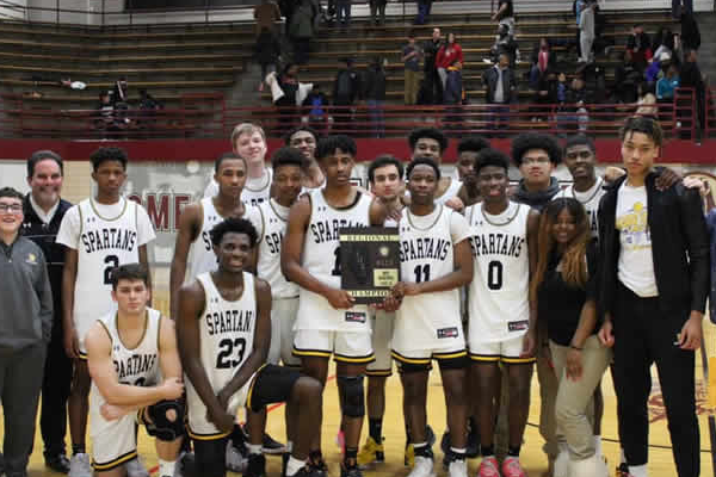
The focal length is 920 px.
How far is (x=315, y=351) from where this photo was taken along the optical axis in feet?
17.2

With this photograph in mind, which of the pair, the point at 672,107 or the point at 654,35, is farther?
the point at 654,35

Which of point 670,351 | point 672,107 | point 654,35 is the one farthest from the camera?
point 654,35

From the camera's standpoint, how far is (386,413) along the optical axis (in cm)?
725

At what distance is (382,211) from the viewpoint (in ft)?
17.7

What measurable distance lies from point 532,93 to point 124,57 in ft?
35.5

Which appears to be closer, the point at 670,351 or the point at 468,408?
the point at 670,351

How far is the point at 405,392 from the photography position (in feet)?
17.5

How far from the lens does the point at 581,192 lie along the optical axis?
554 centimetres

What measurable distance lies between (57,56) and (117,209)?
64.7 ft

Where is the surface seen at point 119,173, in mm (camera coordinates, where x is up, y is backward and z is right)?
(388, -5513, -1420)

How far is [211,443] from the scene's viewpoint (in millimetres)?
5130

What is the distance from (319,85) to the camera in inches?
840

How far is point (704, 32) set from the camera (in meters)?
20.9

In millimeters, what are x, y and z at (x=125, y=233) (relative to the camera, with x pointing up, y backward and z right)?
(32, -5503, -1382)

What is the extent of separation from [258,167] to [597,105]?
11.4 metres

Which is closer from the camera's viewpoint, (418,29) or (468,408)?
(468,408)

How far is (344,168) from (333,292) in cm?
71

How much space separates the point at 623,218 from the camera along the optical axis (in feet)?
15.8

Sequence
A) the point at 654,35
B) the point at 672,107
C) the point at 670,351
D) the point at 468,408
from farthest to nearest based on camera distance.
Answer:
the point at 654,35 > the point at 672,107 > the point at 468,408 > the point at 670,351

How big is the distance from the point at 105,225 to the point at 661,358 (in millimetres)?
3196

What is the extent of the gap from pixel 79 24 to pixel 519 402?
2353cm

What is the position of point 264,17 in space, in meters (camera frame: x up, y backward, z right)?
(5.11, -21.38, -2.16)
